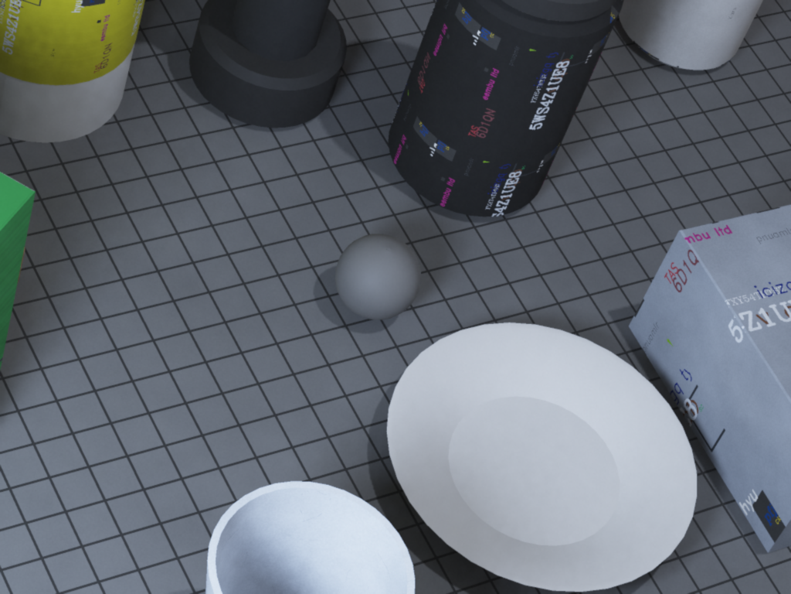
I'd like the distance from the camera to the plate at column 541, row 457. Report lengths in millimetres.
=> about 1063mm
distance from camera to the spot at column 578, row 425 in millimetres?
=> about 1080mm
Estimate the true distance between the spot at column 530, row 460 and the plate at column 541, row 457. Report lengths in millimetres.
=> about 6mm
